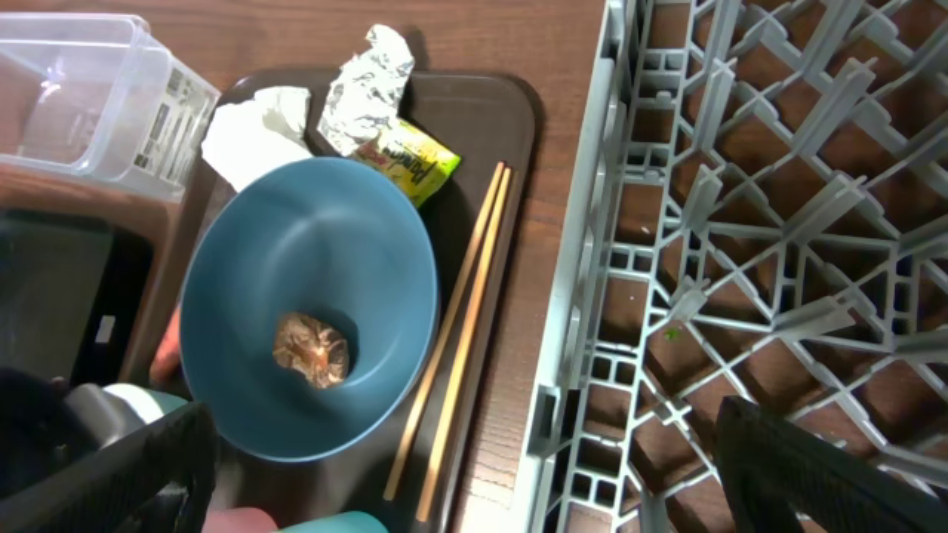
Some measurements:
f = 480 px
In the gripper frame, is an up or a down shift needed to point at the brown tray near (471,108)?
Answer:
Up
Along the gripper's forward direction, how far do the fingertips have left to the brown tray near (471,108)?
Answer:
About 30.6 centimeters
